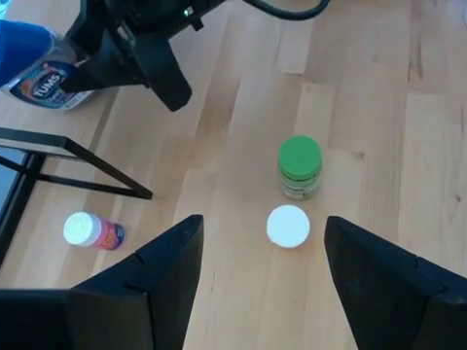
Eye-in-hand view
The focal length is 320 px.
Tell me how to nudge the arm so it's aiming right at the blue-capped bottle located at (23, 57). 220 mm left and 61 mm up in the gripper's frame.
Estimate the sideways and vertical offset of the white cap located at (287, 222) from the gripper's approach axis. Aligning the claw with the white cap located at (287, 222) in gripper coordinates takes 44 mm right and 107 mm down.
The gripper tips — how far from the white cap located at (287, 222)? It's 239 mm.
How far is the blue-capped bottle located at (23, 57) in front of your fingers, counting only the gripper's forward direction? Estimated 229 mm.
